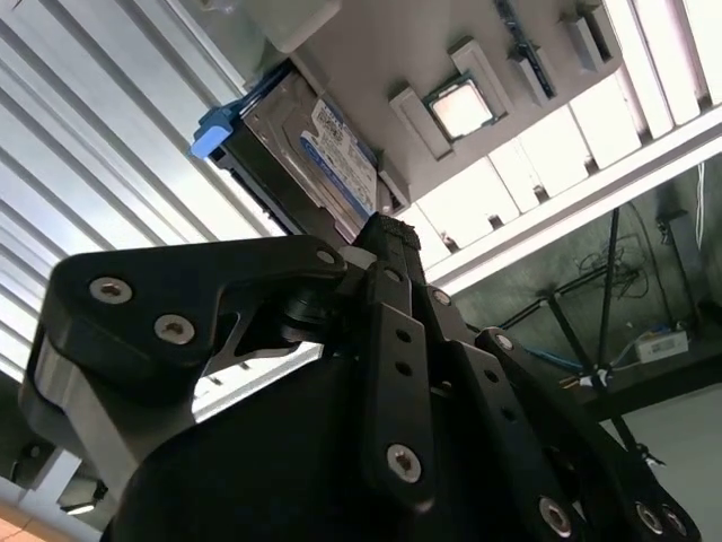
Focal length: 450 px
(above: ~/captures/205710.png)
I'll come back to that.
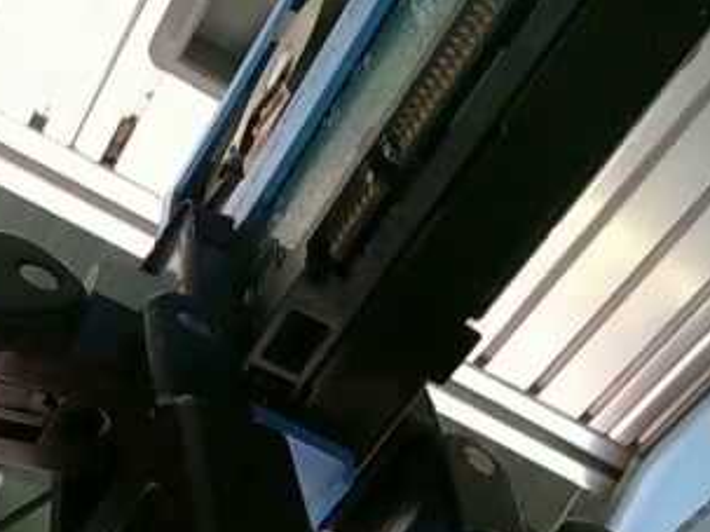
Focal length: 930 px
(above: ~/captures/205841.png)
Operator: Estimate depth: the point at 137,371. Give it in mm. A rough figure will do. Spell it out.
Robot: One hundred eight millimetres.
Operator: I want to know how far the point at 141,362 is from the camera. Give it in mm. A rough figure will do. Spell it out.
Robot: One hundred seven millimetres.
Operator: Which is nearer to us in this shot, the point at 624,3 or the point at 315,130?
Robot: The point at 624,3.
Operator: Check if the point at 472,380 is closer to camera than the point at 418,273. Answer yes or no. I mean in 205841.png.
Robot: No.
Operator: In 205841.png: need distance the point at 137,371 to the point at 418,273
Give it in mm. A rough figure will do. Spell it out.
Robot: Thirty-seven millimetres.
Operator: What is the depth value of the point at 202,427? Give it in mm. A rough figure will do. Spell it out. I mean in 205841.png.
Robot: Ninety-two millimetres.
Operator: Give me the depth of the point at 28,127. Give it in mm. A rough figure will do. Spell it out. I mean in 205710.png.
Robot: Three hundred twenty-eight millimetres.
